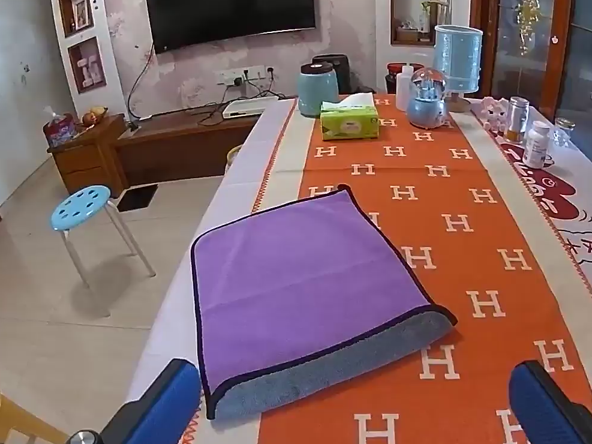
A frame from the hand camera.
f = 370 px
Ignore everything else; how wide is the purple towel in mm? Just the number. 291
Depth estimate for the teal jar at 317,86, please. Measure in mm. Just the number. 894
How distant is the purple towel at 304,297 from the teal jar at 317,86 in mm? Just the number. 657
